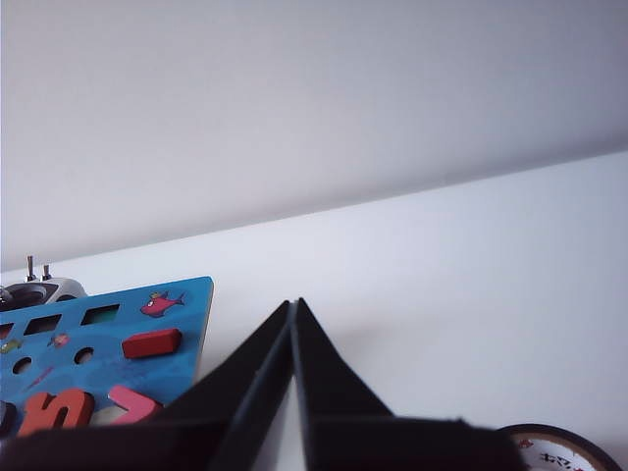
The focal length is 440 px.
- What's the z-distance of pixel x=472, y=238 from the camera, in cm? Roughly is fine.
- 44 cm
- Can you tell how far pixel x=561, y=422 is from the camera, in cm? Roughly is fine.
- 25 cm
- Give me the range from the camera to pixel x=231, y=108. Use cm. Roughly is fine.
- 55 cm
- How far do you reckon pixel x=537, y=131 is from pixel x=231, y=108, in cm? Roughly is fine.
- 39 cm
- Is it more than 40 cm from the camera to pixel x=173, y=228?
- yes
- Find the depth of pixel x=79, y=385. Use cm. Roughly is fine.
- 28 cm
